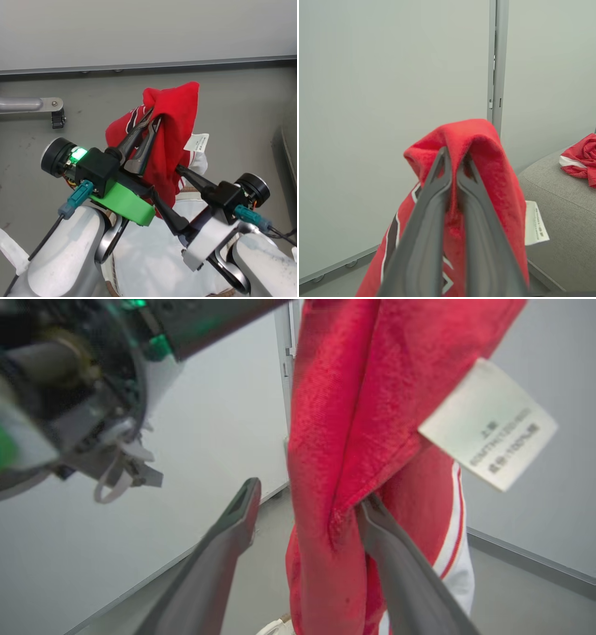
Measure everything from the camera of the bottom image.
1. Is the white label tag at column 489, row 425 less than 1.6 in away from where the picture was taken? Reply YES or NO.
NO.
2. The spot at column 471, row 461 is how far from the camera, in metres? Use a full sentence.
Relative to the camera, the spot at column 471, row 461 sits at a depth of 0.066 m.
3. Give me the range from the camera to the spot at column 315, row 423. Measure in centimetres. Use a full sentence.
The range from the camera to the spot at column 315, row 423 is 8.7 cm.
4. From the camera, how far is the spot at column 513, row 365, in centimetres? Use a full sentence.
The distance from the camera to the spot at column 513, row 365 is 39.3 cm.
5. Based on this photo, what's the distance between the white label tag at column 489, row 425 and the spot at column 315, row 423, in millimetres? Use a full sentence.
The straight-line distance between the white label tag at column 489, row 425 and the spot at column 315, row 423 is 53 mm.
